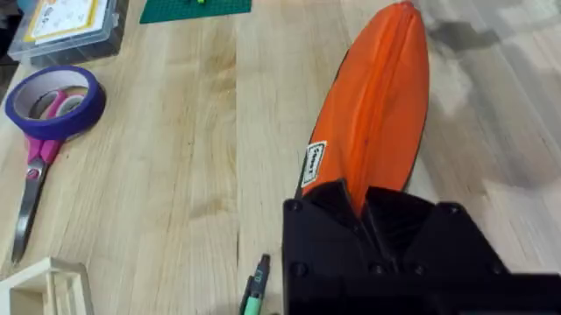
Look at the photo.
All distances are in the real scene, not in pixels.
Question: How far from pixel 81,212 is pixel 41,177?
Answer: ~7.0 cm

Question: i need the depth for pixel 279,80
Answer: ~36.0 cm

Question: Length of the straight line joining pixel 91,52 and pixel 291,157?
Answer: ~31.6 cm

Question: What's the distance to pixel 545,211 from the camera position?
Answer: ~25.1 cm

